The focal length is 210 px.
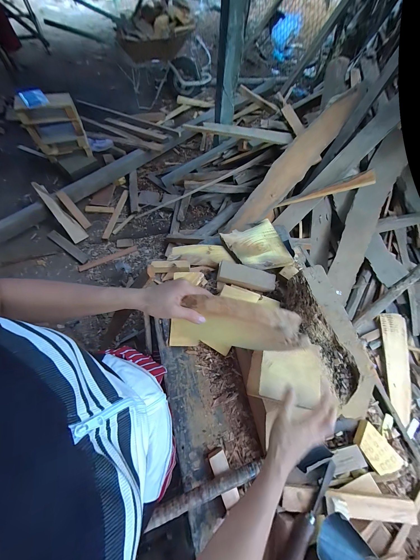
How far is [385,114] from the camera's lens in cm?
116.1

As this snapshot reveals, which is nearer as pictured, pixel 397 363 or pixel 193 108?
pixel 397 363

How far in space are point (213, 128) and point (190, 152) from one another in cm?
90.0

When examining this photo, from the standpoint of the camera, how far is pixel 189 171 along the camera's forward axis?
67.69 inches

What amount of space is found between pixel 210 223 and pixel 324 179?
0.77m

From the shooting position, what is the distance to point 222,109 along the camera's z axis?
5.040 feet

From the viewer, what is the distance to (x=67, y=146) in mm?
1564

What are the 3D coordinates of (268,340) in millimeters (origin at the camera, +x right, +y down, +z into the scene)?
(108, 110, 386)

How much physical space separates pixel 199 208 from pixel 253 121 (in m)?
1.41

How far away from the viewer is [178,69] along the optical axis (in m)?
2.09

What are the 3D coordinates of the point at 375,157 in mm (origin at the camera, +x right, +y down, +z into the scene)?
(986, -729, 1256)

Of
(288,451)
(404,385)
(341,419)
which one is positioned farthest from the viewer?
(404,385)

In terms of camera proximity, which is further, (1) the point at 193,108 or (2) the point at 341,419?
(1) the point at 193,108

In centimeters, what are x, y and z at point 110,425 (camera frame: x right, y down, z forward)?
(-9.2, 13.5, 19.6)

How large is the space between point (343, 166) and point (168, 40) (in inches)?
70.22

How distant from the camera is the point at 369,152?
123.5cm

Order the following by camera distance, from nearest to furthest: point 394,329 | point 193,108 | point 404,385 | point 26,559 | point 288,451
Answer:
1. point 26,559
2. point 288,451
3. point 404,385
4. point 394,329
5. point 193,108

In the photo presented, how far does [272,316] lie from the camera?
34.0cm

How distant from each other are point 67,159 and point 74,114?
37.6cm

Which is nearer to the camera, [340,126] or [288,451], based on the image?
[288,451]

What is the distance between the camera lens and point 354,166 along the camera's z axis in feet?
4.03

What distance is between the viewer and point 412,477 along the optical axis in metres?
0.60

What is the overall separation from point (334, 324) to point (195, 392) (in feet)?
1.50
